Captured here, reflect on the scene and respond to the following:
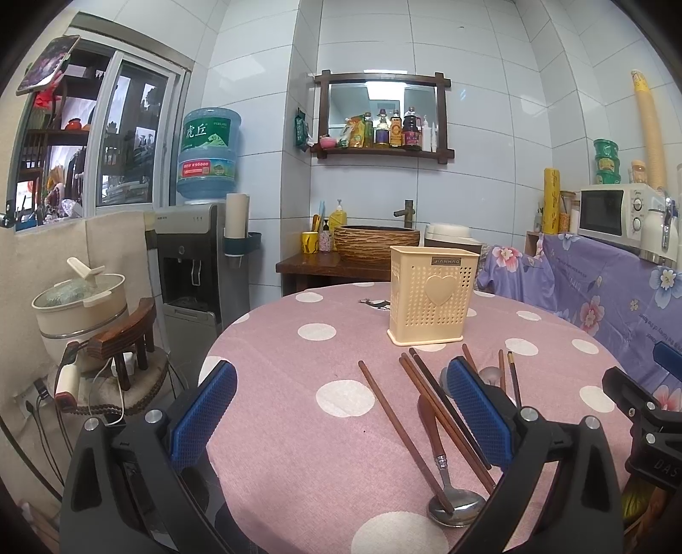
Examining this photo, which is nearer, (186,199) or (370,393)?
(370,393)

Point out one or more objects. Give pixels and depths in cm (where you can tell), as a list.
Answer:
- table (273, 353): 38.1 cm
- wooden-handled spoon (443, 468): 17.9 cm
- lidded pot (81, 298)

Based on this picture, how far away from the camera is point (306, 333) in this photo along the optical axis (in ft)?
1.514

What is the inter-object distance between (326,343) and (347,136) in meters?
1.184

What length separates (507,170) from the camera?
3.841 feet

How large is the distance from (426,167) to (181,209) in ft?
3.949

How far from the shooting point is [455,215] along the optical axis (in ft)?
4.291

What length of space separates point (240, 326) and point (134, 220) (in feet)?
2.559

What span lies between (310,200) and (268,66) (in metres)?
0.799

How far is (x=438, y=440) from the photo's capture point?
0.708 feet

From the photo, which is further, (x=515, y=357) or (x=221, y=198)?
(x=221, y=198)

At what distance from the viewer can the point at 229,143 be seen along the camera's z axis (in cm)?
87.2

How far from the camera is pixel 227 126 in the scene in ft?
2.732

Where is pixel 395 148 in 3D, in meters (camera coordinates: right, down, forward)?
(0.276, -0.708, 1.197)

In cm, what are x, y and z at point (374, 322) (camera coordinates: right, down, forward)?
(6.3, 7.2, 51.1)

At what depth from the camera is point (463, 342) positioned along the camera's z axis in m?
0.420

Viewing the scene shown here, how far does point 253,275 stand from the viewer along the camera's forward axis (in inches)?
45.76

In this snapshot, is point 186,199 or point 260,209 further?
point 260,209
